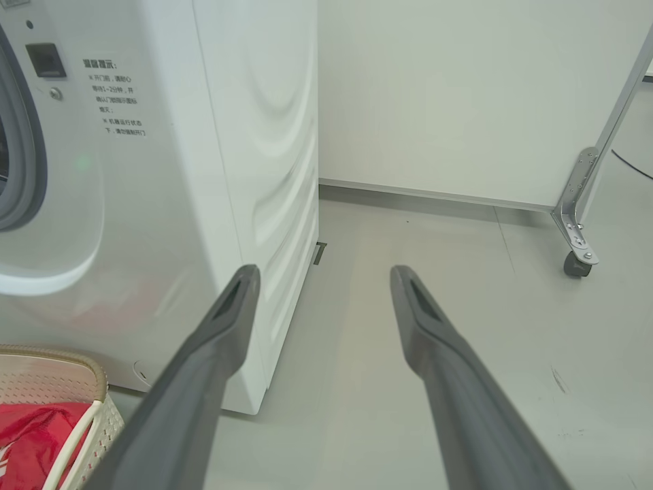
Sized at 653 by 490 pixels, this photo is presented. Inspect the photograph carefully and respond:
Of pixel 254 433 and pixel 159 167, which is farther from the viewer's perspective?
pixel 254 433

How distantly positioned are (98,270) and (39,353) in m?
0.206

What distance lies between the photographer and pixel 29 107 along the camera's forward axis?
0.243 metres

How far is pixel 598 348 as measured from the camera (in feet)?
1.936

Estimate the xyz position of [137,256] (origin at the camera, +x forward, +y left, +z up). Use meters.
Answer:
(0.288, 0.168, -0.010)

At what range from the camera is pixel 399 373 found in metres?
0.544

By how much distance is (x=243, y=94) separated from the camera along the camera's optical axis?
1.035ft

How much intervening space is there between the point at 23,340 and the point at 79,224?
28.3 centimetres

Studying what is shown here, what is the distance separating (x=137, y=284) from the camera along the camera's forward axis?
313 mm

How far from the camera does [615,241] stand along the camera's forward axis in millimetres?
848

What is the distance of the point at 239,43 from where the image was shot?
29.4cm

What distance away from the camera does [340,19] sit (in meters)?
0.693

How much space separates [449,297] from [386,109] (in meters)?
0.433

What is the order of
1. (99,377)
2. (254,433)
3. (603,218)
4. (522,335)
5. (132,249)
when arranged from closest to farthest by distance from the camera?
(132,249) < (99,377) < (254,433) < (522,335) < (603,218)

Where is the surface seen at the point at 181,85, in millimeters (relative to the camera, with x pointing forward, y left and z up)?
(219, 95, 103)

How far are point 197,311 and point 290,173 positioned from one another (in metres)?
0.268

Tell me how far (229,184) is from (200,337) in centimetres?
24.3

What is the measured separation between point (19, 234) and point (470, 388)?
0.442m

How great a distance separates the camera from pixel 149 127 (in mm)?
216

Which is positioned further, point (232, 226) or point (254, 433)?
point (254, 433)

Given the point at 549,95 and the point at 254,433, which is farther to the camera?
the point at 549,95

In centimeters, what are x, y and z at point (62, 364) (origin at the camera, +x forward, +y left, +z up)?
(39.5, 34.0, -15.2)

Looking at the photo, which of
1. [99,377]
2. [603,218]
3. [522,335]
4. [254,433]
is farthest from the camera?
[603,218]
